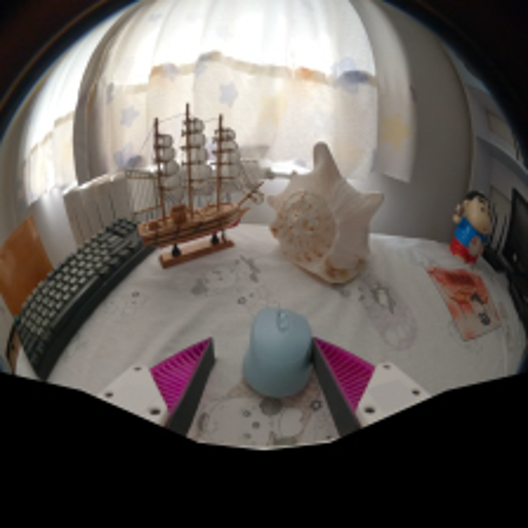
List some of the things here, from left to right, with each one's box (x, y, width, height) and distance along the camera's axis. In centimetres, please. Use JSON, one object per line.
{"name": "wooden model sailing ship", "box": [137, 104, 127, 165], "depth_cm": 24.7}
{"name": "large white seashell", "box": [269, 144, 115, 139], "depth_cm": 27.9}

